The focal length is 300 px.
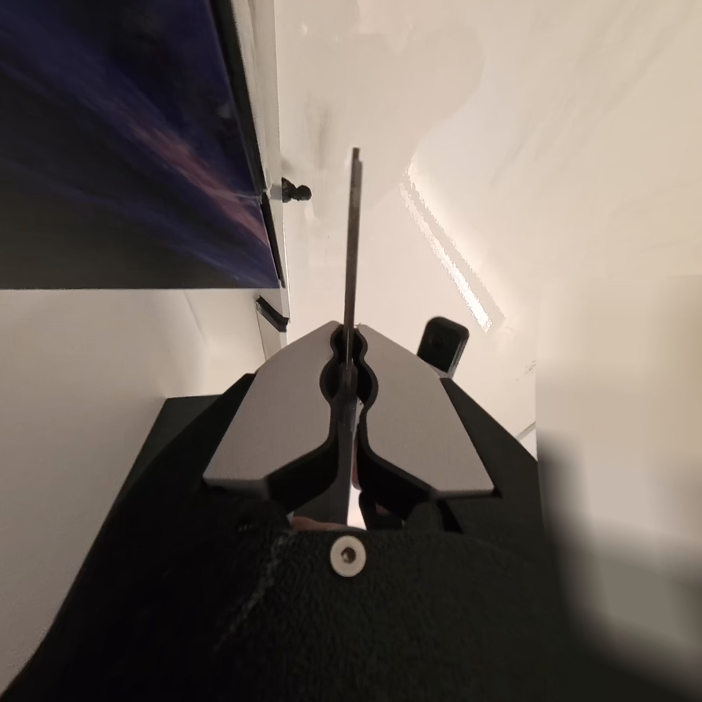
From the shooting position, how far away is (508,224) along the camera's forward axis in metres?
0.592

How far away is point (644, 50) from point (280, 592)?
71.5 centimetres

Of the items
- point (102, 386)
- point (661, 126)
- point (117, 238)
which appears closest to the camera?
point (117, 238)

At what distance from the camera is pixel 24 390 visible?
0.799 feet

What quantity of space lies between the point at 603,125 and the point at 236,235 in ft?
2.152

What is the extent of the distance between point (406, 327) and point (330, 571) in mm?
747

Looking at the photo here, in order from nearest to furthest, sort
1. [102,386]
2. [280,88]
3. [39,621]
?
[39,621]
[102,386]
[280,88]

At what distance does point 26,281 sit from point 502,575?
0.219 meters

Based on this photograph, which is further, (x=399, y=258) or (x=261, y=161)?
(x=399, y=258)

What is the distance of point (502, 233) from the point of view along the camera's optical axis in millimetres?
605

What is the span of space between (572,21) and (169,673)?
25.46 inches

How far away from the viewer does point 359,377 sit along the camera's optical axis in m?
0.101

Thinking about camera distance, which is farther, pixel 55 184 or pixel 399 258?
pixel 399 258

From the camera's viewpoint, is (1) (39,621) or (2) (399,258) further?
(2) (399,258)

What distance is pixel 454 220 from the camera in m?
0.567

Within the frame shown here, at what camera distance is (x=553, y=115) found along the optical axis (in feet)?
1.501

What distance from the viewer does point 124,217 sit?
0.104m

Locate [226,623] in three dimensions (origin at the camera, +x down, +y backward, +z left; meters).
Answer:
(0.038, -0.042, 0.017)

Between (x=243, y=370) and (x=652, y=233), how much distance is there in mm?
1025

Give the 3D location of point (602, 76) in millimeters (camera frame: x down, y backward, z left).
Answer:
(-394, -430, -362)

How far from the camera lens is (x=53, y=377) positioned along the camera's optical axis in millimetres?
273

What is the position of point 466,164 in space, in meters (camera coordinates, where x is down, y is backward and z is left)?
(-0.308, -0.492, -0.190)

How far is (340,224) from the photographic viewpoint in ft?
1.784
